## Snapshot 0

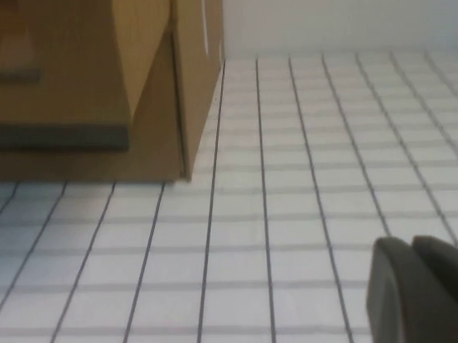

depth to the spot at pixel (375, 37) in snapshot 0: 76.4 centimetres.
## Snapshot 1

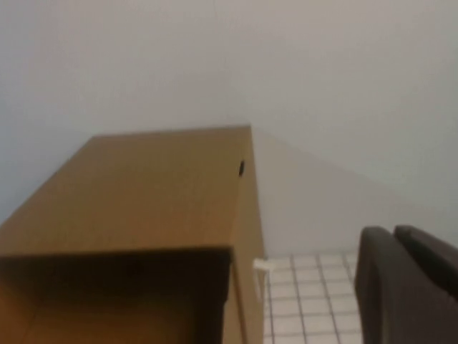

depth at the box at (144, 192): 50.5 centimetres.
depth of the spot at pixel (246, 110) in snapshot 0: 62.3 centimetres.
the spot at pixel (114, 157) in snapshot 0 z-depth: 46.6 centimetres.
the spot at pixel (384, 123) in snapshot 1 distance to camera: 66.9 centimetres.
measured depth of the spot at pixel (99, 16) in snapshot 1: 60.4 centimetres.
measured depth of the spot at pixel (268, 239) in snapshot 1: 79.0 centimetres.
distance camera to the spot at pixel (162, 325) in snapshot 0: 33.2 centimetres.
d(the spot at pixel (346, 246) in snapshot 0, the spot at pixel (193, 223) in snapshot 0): 12.7 centimetres.
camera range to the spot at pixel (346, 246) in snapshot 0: 39.4 centimetres.
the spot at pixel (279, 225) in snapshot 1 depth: 77.4 centimetres.
